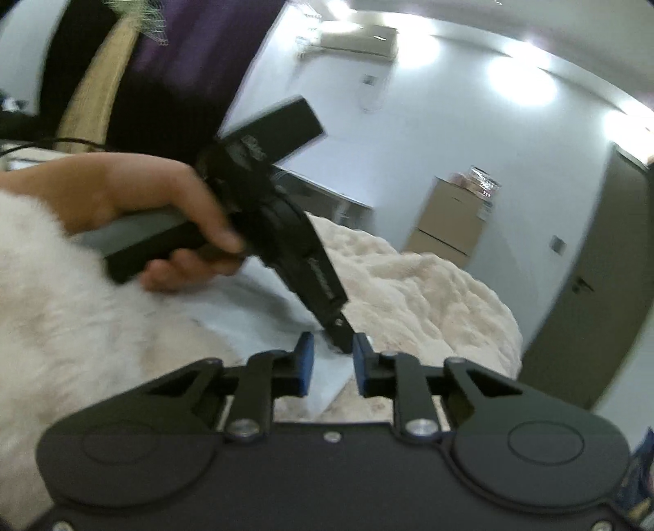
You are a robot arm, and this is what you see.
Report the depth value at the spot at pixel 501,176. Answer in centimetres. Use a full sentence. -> In this image, the depth of the spot at pixel 501,176 is roughly 197.9 cm.
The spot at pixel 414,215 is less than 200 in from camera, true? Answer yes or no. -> yes
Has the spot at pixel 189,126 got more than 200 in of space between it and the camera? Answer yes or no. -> no
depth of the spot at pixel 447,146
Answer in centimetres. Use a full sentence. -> Measured from the camera, the spot at pixel 447,146 is 217.1 cm away.
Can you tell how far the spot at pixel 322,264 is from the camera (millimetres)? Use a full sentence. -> The distance between the lens and the spot at pixel 322,264 is 182 mm.
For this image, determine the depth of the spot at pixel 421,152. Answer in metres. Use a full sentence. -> The spot at pixel 421,152 is at a depth of 2.283 m.
